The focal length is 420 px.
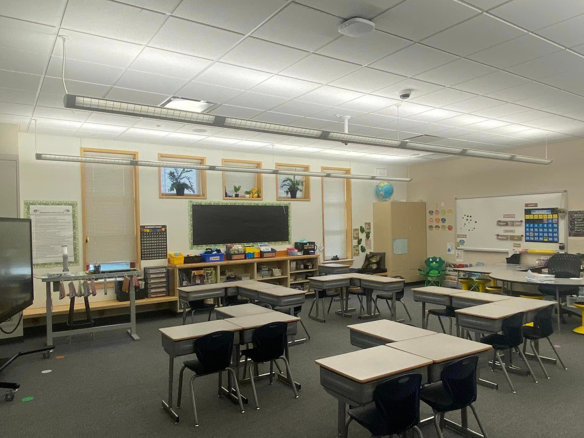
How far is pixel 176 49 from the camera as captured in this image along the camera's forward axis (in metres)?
3.66

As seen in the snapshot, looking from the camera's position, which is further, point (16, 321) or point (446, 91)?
point (16, 321)

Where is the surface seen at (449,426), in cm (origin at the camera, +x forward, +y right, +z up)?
(336, 129, -169)

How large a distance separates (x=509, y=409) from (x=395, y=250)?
6.90 metres

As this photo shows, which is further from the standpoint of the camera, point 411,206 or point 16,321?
point 411,206

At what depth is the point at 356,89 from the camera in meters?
4.83

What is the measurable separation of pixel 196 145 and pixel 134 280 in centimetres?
287

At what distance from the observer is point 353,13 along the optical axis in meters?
3.06

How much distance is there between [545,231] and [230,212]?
21.2 feet

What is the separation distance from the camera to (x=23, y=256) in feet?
16.7

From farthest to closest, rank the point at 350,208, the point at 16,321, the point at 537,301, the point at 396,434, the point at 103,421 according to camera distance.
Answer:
the point at 350,208, the point at 16,321, the point at 537,301, the point at 103,421, the point at 396,434

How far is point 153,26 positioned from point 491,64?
310 cm

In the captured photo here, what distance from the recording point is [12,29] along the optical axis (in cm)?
325

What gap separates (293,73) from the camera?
4.29 m

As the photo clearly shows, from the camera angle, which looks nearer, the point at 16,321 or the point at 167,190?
the point at 16,321

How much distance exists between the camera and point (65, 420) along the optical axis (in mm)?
3710

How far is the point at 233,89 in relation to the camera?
481cm

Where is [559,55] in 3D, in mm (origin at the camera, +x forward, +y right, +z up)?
(3832, 2460, 1508)

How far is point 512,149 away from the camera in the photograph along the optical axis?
8.98m

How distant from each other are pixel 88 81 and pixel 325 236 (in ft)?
21.9

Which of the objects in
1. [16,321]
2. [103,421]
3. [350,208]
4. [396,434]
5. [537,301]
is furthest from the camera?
[350,208]

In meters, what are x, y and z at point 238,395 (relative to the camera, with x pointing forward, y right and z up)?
(3.76, -0.48, -1.59)

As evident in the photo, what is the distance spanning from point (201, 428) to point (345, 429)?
140 cm
